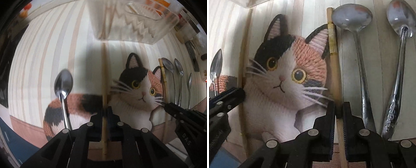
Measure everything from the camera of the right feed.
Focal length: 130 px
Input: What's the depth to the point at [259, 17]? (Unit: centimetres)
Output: It's roughly 17 cm from the lens.
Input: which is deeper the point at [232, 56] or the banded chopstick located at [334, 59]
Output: The point at [232, 56] is the farther one.
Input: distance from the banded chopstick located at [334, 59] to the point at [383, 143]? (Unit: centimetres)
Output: Around 9 cm, point to point.
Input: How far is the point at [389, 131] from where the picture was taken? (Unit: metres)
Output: 0.11 m or so.
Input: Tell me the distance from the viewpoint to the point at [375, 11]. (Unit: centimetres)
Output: Roughly 12 cm.
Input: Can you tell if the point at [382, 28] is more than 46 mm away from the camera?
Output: yes
